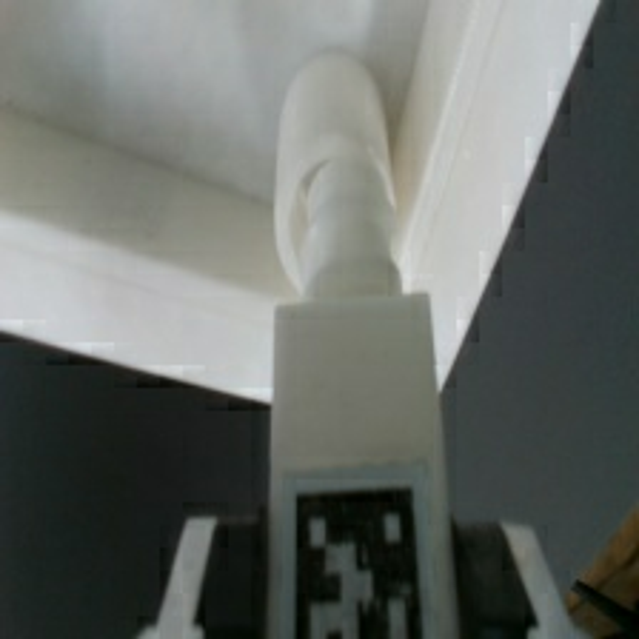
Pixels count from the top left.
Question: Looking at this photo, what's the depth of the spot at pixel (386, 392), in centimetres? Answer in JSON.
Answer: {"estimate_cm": 7.5}

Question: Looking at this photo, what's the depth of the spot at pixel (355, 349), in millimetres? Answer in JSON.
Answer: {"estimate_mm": 78}

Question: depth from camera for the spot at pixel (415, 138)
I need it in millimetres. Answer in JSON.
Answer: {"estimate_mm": 125}

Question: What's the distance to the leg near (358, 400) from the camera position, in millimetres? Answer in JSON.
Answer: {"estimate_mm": 75}

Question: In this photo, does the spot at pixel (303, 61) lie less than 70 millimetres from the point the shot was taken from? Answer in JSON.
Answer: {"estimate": false}

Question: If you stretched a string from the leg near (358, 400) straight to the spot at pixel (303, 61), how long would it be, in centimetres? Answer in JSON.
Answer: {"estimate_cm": 7.5}

